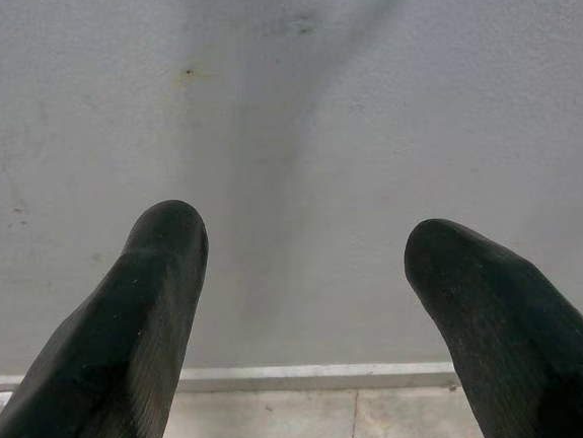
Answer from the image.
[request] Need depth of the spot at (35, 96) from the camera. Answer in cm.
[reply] 28.0
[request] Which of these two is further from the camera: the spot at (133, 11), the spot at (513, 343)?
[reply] spot at (133, 11)
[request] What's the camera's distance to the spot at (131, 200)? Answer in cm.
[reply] 35.7
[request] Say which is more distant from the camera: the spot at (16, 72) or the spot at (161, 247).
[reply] spot at (16, 72)
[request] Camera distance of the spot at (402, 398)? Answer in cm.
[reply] 73.1
